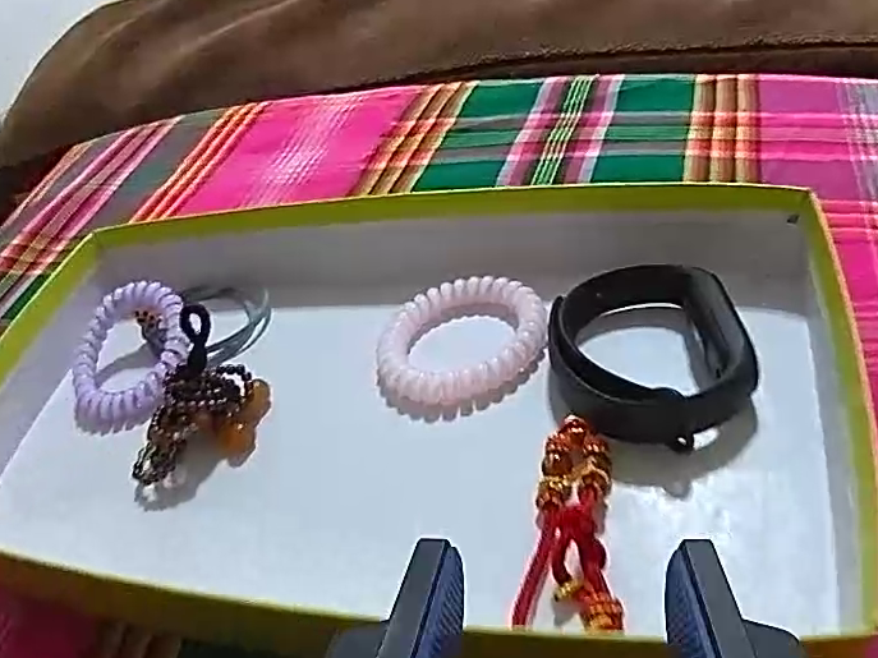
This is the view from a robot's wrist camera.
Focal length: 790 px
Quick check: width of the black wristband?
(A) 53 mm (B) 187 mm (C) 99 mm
A
